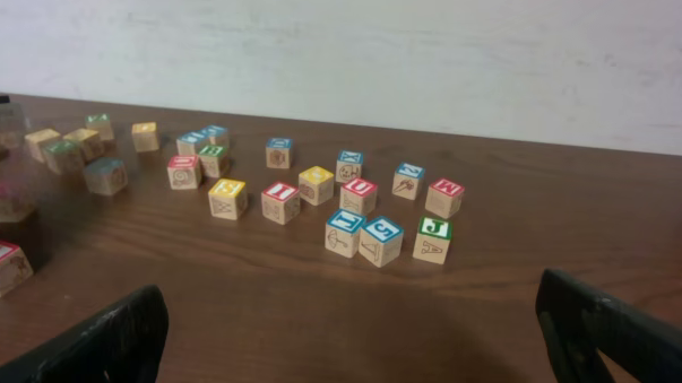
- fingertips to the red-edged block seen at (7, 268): 0.334 meters
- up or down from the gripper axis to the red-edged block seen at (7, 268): down
